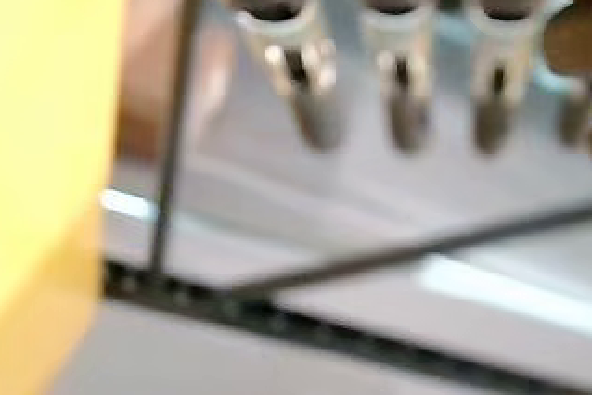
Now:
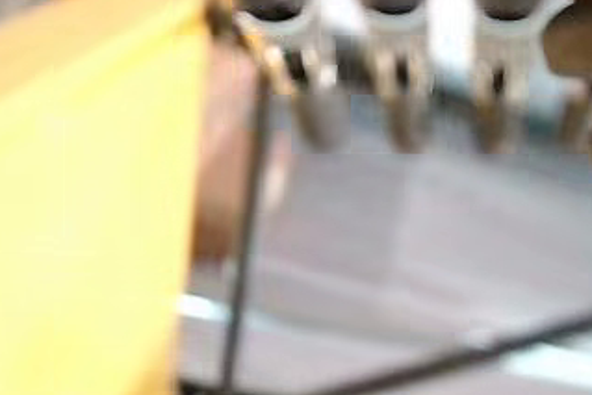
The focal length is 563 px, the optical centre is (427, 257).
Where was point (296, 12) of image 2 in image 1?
on the gripper
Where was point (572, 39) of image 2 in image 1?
on the gripper
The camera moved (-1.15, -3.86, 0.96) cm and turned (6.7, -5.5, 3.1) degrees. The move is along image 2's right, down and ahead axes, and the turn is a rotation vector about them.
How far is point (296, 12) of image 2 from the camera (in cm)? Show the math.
Match in image 1: it moves with the camera, so can't triangulate
Depth ≈ 11.5 cm
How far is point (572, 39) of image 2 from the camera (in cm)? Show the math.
Match in image 1: it moves with the camera, so can't triangulate
Depth ≈ 7.0 cm
